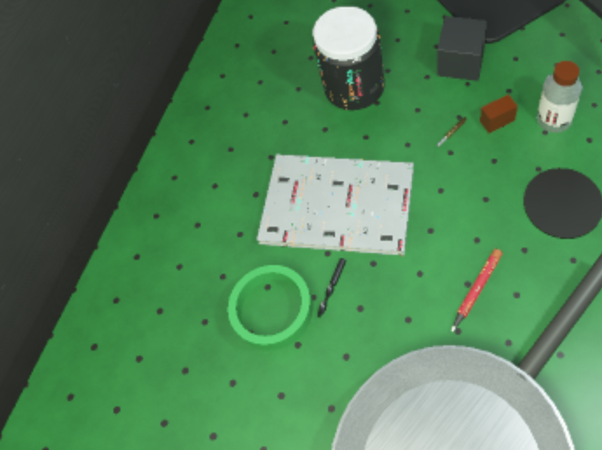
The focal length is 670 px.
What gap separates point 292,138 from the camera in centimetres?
91.6

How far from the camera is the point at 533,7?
932mm

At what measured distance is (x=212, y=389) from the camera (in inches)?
30.98

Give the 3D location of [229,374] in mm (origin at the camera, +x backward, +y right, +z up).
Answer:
(-791, -77, -166)

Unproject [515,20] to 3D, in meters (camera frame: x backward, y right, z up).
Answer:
(-0.927, 0.310, 0.297)

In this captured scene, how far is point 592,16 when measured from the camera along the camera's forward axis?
919 mm

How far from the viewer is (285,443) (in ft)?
2.447

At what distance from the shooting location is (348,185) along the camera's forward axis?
85.5 centimetres

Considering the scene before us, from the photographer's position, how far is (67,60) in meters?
0.865

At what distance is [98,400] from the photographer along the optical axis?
807 mm

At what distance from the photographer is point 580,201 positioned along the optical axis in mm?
796
